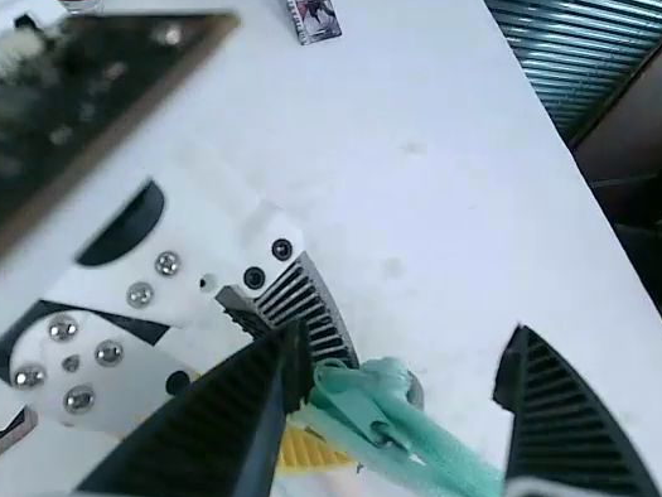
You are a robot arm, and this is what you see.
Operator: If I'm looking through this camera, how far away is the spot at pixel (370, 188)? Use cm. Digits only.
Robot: 44.2
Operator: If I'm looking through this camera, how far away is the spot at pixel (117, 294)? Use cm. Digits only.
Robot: 14.2
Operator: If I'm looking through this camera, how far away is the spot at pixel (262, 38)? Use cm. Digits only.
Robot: 47.5
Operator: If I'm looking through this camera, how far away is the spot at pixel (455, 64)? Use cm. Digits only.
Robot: 55.4
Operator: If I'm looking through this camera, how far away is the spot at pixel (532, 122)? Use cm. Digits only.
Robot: 55.5
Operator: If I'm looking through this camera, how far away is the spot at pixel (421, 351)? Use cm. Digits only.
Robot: 39.3
